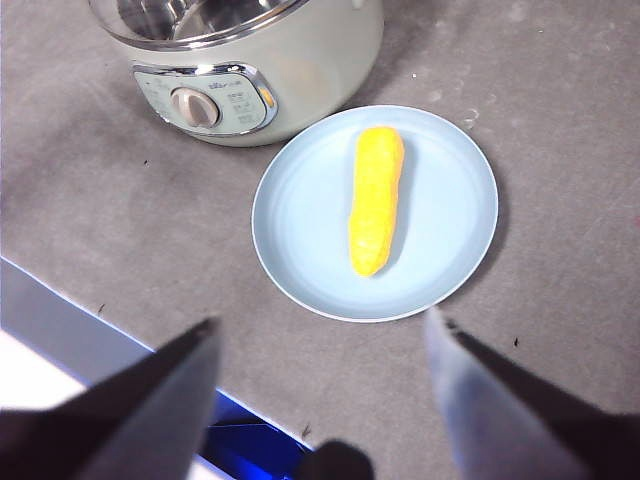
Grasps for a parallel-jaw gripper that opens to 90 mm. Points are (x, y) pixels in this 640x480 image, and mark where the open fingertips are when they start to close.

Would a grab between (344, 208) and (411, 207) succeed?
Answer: Yes

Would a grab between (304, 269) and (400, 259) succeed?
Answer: No

